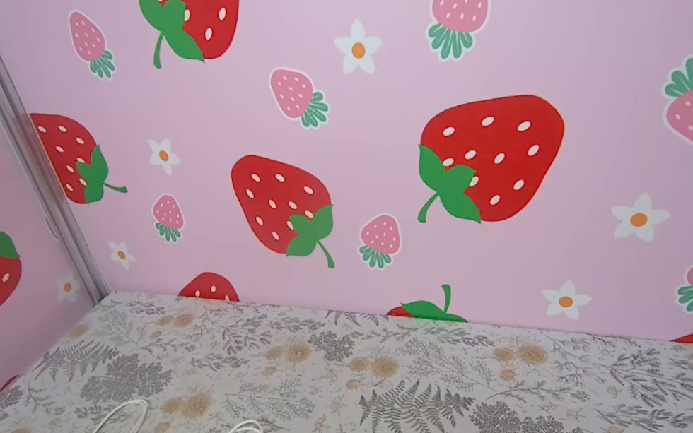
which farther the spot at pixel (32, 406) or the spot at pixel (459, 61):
spot at pixel (32, 406)
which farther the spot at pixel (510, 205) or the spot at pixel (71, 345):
spot at pixel (71, 345)
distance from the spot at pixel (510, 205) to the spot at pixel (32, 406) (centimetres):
80.0
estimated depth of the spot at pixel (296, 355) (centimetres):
75.9
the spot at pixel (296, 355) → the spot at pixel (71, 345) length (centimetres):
44.9
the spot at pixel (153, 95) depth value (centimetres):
77.3
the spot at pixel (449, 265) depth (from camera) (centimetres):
73.9
